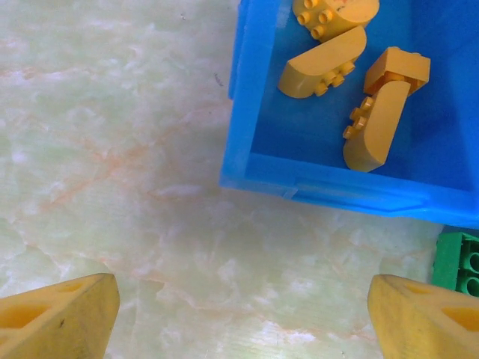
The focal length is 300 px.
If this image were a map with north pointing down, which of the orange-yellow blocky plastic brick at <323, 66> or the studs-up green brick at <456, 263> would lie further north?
the studs-up green brick
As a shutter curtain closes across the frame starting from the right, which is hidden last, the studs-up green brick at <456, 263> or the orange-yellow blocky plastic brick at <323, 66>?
the orange-yellow blocky plastic brick
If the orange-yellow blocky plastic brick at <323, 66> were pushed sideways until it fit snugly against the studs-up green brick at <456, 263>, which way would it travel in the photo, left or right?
right
